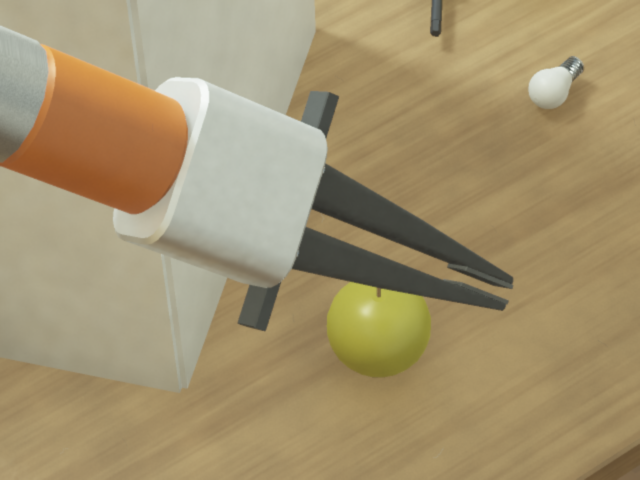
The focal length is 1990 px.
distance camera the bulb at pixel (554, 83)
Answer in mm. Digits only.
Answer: 1297
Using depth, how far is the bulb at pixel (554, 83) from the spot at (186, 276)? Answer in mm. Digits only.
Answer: 310
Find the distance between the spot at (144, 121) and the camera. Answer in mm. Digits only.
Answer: 720
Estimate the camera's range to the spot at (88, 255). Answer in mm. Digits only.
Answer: 1094
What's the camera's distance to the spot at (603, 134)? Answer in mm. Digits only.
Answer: 1301
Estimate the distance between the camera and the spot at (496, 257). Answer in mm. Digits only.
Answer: 1238
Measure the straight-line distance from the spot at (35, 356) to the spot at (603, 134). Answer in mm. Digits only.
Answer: 398
